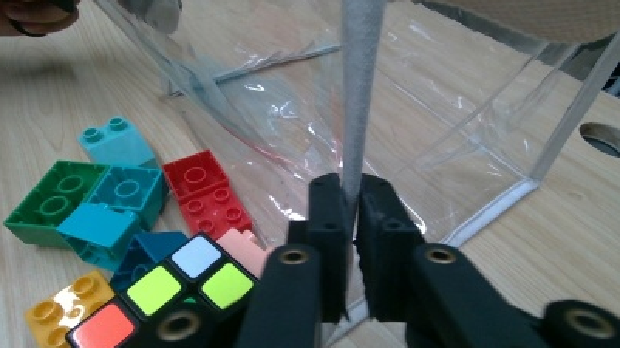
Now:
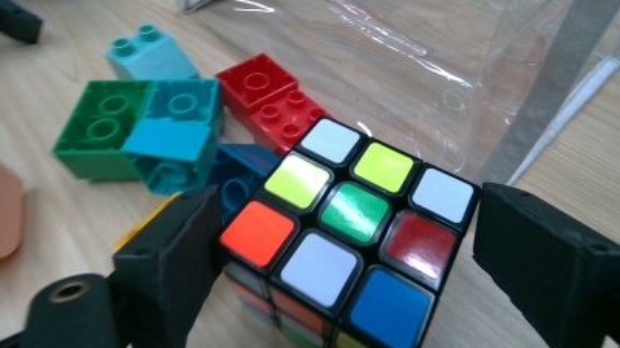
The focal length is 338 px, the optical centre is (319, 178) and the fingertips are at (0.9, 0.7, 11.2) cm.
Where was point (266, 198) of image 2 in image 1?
[123, 302]
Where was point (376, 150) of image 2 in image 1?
[227, 270]
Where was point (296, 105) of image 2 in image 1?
[219, 202]
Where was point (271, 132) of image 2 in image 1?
[190, 223]
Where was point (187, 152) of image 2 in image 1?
[107, 239]
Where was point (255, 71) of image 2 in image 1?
[196, 166]
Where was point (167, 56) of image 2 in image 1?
[129, 144]
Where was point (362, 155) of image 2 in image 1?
[215, 273]
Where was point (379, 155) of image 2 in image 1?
[227, 275]
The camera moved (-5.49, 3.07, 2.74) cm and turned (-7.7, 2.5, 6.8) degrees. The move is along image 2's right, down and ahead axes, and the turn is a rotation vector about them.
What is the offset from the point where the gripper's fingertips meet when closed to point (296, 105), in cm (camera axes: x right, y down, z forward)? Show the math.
Match in image 1: (219, 202)
Lens distortion: small
Without the rotation = (219, 202) rotated by (7.7, -2.5, -6.8) degrees = (204, 169)
Shift in x = 204 − 296 = -92 px
Pixels from centre = 204 − 319 = -115 px
Depth = (focal length × move right − pixels from centre × move ahead) / shift = (338 × (-5.49) − (-115) × 2.74) / (-92) = (-1855.62 − (-315.1)) / (-92) = -1540.52 / (-92) = 16.7 cm
Right of the camera = (x − centre x) × depth / focal length = (296 − 319) × 16.7 / 338 = -1.1 cm
Down from the camera = (y − centre y) × depth / focal length = (105 − 178) × 16.7 / 338 = -3.6 cm
From the fingertips = (right, down, depth) − fingertips = (-1.1, -3.6, 16.7) − (0.9, 0.7, 11.2) = (-2.0, -4.3, 5.5) cm
Between the fingers? no
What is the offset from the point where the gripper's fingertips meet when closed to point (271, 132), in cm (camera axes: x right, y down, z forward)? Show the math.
Match in image 1: (190, 223)
Lens distortion: small
Without the rotation = (190, 223) rotated by (7.7, -2.5, -6.8) degrees = (178, 194)
Shift in x = 178 − 271 = -93 px
Pixels from centre = 178 − 319 = -141 px
Depth = (focal length × move right − pixels from centre × move ahead) / shift = (338 × (-5.49) − (-141) × 2.74) / (-93) = (-1855.62 − (-386.34)) / (-93) = -1469.28 / (-93) = 15.8 cm
Right of the camera = (x − centre x) × depth / focal length = (271 − 319) × 15.8 / 338 = -2.2 cm
Down from the camera = (y − centre y) × depth / focal length = (132 − 178) × 15.8 / 338 = -2.2 cm
From the fingertips = (right, down, depth) − fingertips = (-2.2, -2.2, 15.8) − (0.9, 0.7, 11.2) = (-3.1, -2.9, 4.6) cm
Between the fingers? no
